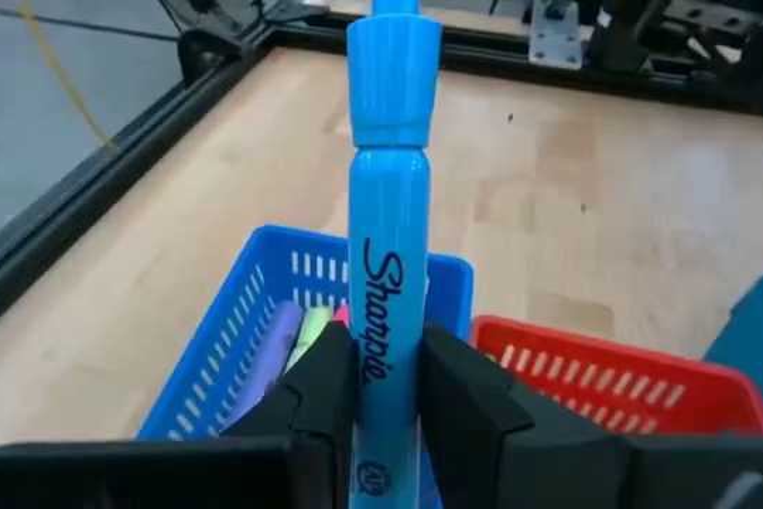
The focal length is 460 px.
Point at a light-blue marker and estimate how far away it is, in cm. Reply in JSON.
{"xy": [387, 212], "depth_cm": 8.1}
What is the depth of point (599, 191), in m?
0.34
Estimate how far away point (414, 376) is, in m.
0.09
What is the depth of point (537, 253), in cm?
29.6
